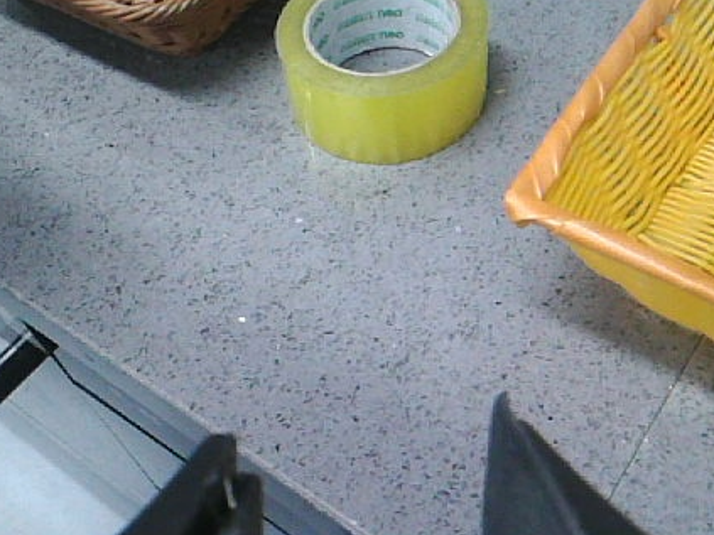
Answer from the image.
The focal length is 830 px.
So how far away from us is pixel (250,178) in this picture? No need to be exact.
~44 cm.
Going by depth from the camera, is pixel (68,277) the nearer one relative to pixel (88,93)? (Y/N)
Y.
does the camera sit more than 20 cm from pixel (291,19)
(Y/N)
Y.
distance from camera to pixel (551,409)? No need to be exact.
~35 cm.
If I'm looking through this camera, how far away is pixel (36,296)? No need to be exact.
~41 cm.
How far into the scene is pixel (475,19), counting from the camera? No need to be exact.
~43 cm.
